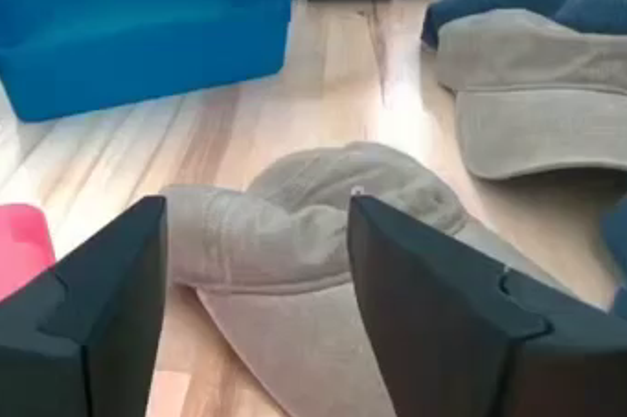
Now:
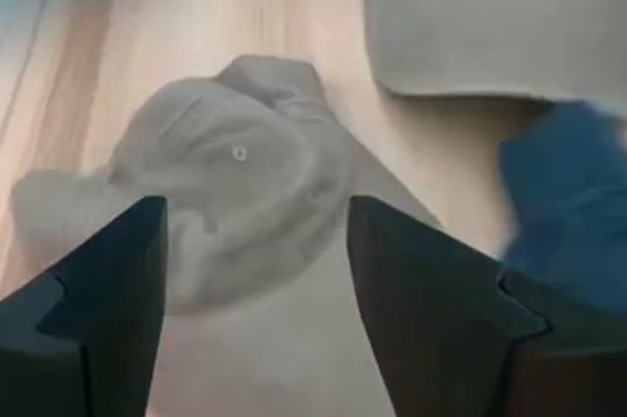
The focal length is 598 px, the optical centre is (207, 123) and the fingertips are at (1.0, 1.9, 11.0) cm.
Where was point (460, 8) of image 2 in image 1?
[544, 110]
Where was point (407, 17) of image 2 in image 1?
[494, 124]
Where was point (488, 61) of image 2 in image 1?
[575, 142]
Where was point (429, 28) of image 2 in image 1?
[514, 129]
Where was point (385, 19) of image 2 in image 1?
[475, 129]
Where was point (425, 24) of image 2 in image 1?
[510, 127]
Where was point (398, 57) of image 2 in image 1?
[487, 150]
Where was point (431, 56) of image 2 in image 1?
[517, 146]
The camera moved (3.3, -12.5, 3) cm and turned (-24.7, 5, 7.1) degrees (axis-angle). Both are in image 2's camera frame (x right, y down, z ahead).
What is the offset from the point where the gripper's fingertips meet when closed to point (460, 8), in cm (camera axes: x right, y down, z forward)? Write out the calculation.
Same point in image 1: (544, 110)
Lens distortion: small
Without the rotation = (544, 110) rotated by (24.7, -5, -7.1) degrees = (493, -204)
Disparity in y = -204 - 8 = -212 px
Pixels from centre = -204 - 123 = -327 px
Depth = (focal length * move down - pixels from centre * move ahead) / disparity = (598 * (-12.5) - (-327) * 3) / (-212) = (-7475 - (-981)) / (-212) = -6494 / (-212) = 30.6 cm
Right of the camera = (x - centre x) * depth / focal length = (460 - 207) * 30.6 / 598 = 12.9 cm
Down from the camera = (y - centre y) * depth / focal length = (8 - 123) * 30.6 / 598 = -5.9 cm
Offset = (right, down, depth) - fingertips = (12.9, -5.9, 30.6) - (1.0, 1.9, 11.0) = (11.9, -7.8, 19.6) cm
Between the fingers? no
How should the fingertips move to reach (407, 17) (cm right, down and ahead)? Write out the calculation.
Same point in image 1: (494, 124)
Lens distortion: small
Without the rotation = (494, 124) rotated by (24.7, -5, -7.1) degrees = (440, -182)
Disparity in y = -182 - 17 = -199 px
Pixels from centre = -182 - 123 = -305 px
Depth = (focal length * move down - pixels from centre * move ahead) / disparity = (598 * (-12.5) - (-305) * 3) / (-199) = (-7475 - (-915)) / (-199) = -6560 / (-199) = 33.0 cm
Right of the camera = (x - centre x) * depth / focal length = (407 - 207) * 33.0 / 598 = 11.0 cm
Down from the camera = (y - centre y) * depth / focal length = (17 - 123) * 33.0 / 598 = -5.8 cm
Offset = (right, down, depth) - fingertips = (11.0, -5.8, 33.0) - (1.0, 1.9, 11.0) = (10.0, -7.7, 22.0) cm
Between the fingers? no
